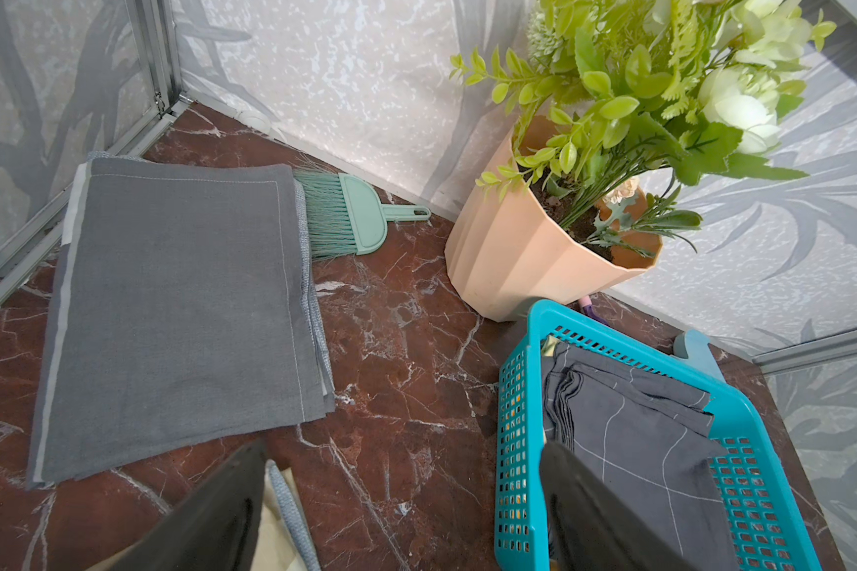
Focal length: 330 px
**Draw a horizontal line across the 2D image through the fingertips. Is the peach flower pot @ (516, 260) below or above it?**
above

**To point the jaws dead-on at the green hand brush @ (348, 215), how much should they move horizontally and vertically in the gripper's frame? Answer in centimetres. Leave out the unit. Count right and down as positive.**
-6.8, +4.7

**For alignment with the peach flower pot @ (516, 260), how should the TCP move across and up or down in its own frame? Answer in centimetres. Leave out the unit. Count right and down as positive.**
+12.0, +5.7

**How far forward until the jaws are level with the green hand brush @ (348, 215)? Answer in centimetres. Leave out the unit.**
35.6

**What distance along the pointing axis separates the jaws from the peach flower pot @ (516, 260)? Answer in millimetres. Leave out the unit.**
249

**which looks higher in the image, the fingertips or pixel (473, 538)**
the fingertips

